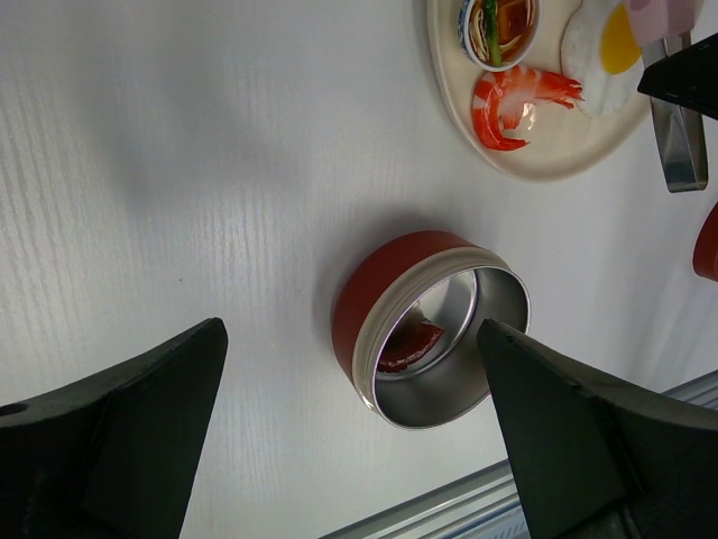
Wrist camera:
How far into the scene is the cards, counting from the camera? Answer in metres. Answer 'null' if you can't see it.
null
